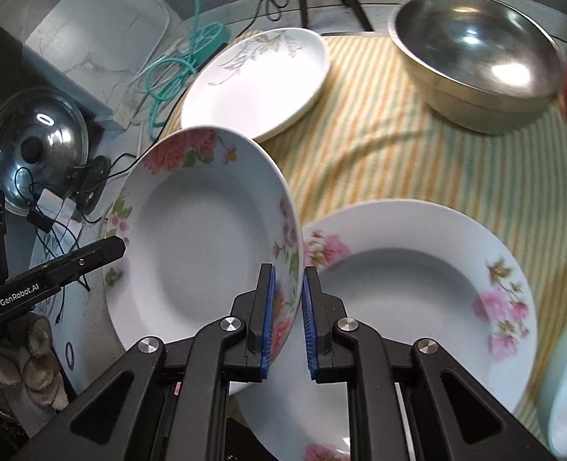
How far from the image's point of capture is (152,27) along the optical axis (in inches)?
16.37

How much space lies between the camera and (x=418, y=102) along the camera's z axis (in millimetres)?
189

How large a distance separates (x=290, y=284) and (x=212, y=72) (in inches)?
11.79

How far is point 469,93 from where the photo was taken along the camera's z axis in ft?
0.356

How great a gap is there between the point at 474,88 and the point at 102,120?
26.19 inches

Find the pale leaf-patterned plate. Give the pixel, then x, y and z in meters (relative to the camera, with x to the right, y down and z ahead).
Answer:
(257,81), at (-0.031, -0.177, 0.279)

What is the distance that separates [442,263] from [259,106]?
233mm

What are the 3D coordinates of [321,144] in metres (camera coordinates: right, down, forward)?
(0.032, -0.073, 0.214)

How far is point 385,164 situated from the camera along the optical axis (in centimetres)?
19.0

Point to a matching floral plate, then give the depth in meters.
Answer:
(420, 278), 0.149 meters

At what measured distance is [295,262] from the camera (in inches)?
4.66

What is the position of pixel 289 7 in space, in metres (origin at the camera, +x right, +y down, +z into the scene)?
(0.010, -0.409, 0.361)

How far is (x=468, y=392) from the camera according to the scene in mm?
47

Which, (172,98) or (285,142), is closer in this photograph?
(285,142)

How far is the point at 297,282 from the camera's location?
11.5 centimetres

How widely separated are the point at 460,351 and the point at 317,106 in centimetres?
23.5

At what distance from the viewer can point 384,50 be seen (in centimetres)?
22.1

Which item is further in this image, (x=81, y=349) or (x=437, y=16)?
(x=81, y=349)

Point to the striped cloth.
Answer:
(390, 149)

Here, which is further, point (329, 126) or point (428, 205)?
point (329, 126)
